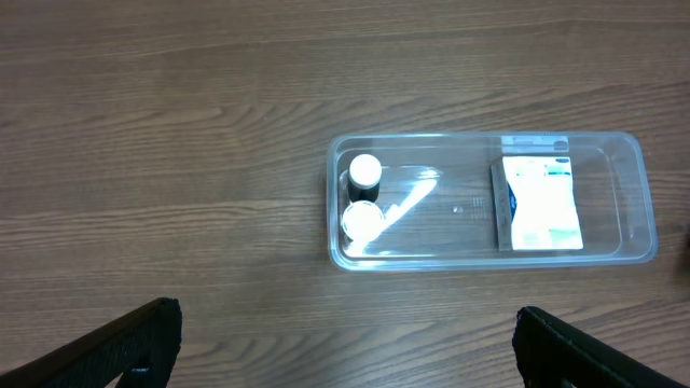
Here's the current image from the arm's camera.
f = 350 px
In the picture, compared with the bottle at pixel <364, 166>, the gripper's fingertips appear lower.
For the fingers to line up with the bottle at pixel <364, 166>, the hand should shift 17 millimeters right.
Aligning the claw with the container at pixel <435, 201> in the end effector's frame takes 109 millimeters right and 126 millimeters down.
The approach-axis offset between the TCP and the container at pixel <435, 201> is 317 millimeters.
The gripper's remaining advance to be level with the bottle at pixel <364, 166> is 226 millimeters.
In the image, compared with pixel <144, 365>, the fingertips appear higher.
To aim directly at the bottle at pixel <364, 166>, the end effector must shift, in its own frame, down.
